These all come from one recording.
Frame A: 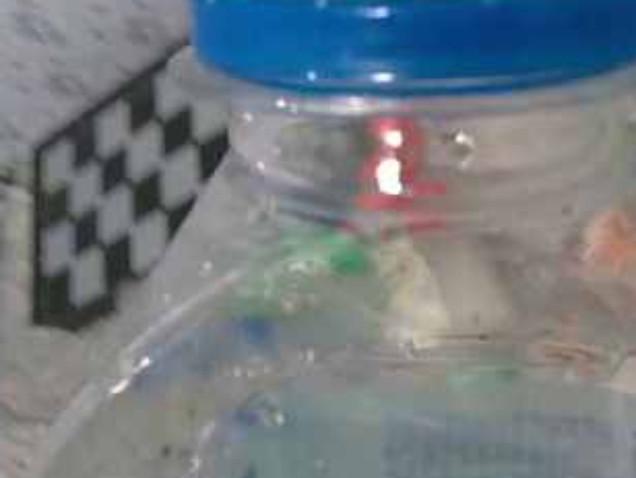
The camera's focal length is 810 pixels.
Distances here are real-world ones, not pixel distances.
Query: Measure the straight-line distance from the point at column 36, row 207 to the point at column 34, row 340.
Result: Best guess: 5.0 inches.
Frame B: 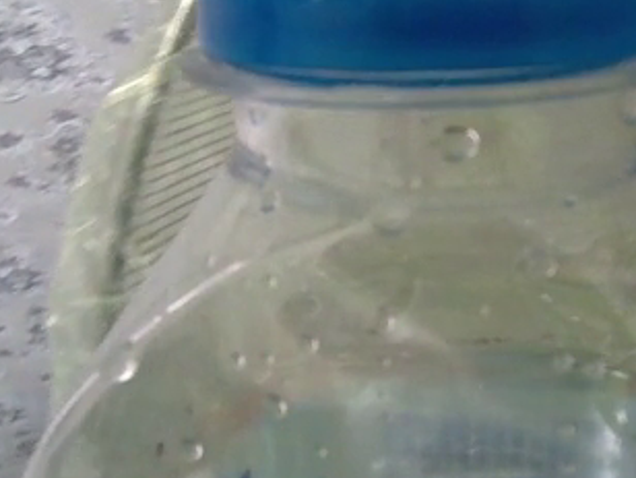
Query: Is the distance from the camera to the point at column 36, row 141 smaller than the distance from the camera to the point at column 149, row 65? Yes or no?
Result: No
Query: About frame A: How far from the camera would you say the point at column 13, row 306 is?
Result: The camera is 33.3 inches from the point at column 13, row 306.
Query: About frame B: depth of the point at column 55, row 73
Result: I'd say 17.4 inches.
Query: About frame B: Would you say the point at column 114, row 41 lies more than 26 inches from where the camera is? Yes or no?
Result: No
